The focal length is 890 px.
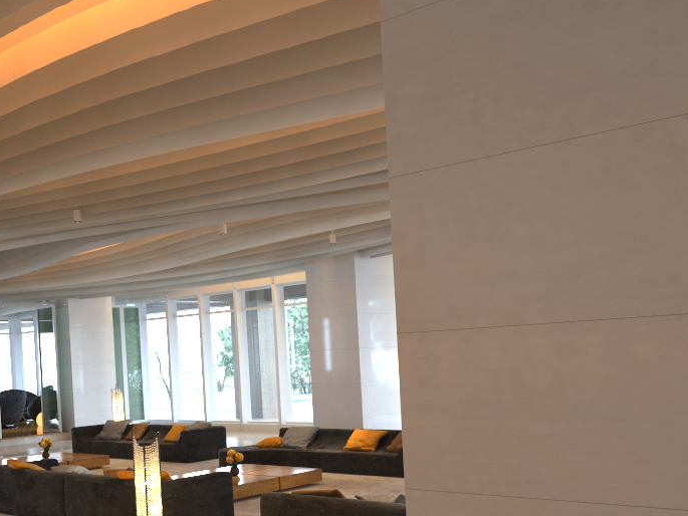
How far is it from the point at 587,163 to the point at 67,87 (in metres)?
5.11

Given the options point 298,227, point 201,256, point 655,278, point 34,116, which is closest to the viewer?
point 655,278

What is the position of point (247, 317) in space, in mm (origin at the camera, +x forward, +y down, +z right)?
(21948, 1476, -2367)

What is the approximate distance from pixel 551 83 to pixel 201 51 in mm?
3588

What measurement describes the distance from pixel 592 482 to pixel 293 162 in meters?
6.19

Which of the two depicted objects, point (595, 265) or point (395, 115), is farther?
point (395, 115)

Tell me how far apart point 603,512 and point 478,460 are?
20.5 inches

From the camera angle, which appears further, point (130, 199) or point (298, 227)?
point (298, 227)

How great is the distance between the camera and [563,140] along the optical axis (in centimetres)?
311

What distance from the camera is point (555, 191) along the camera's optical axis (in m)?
3.12

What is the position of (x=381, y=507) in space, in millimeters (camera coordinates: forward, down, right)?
(6897, 1975, 292)

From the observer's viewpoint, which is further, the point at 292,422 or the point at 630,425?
the point at 292,422

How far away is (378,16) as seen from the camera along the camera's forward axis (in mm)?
5433

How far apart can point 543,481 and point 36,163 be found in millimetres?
6289

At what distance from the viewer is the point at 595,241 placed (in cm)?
300

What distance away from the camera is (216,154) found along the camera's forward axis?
30.2 ft

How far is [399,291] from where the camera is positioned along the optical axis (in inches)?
140

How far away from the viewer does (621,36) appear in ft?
9.80

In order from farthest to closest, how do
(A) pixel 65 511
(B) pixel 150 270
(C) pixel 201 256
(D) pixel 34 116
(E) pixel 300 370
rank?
(E) pixel 300 370 → (B) pixel 150 270 → (C) pixel 201 256 → (A) pixel 65 511 → (D) pixel 34 116

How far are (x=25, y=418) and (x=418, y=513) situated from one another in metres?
26.3

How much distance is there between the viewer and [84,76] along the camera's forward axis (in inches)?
259

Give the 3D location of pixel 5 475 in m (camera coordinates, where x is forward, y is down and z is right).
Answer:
(10.97, 2.69, -4.20)

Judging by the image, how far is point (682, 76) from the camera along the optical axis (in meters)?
2.84
